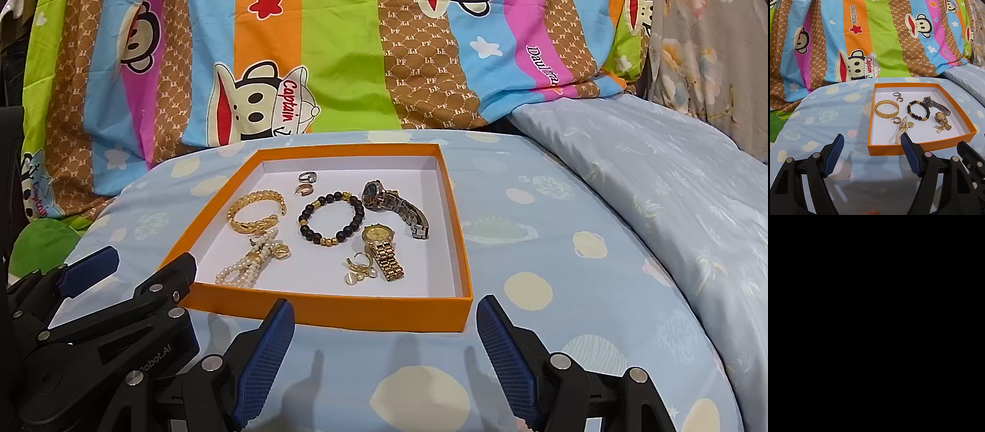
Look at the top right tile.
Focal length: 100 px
Q: So is the silver watch near (x=936, y=104) further from the camera than 46 cm, would you say?
A: no
Q: How distant is the silver watch near (x=936, y=104) from the gold watch near (x=942, y=119)?
A: about 6.3 cm
Q: What's the depth to point (x=841, y=180)?
A: about 11.3 cm
